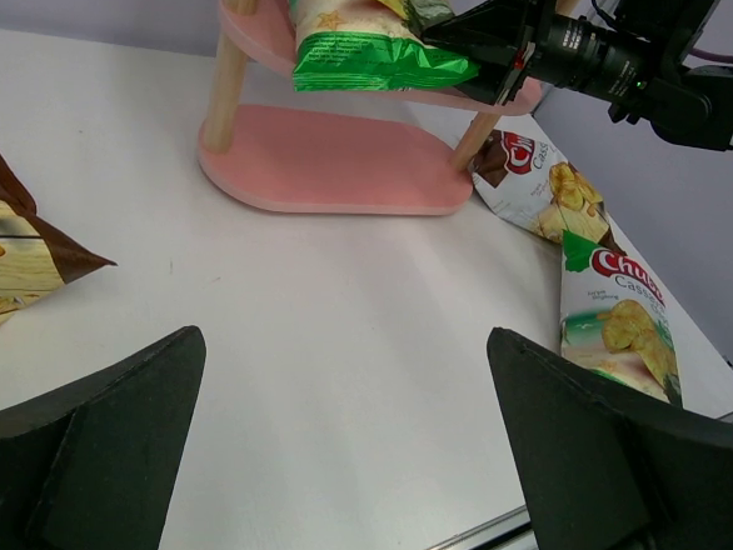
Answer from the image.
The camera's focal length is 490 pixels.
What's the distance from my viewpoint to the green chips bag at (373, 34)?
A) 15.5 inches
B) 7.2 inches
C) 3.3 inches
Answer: A) 15.5 inches
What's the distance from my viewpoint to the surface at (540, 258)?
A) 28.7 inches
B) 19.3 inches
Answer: A) 28.7 inches
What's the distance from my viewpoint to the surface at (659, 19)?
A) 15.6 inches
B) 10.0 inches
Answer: A) 15.6 inches
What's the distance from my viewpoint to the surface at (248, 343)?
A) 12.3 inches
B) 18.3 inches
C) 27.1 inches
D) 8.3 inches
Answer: B) 18.3 inches
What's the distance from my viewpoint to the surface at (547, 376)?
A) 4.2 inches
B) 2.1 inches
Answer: A) 4.2 inches
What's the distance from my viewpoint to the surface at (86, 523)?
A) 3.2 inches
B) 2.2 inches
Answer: A) 3.2 inches
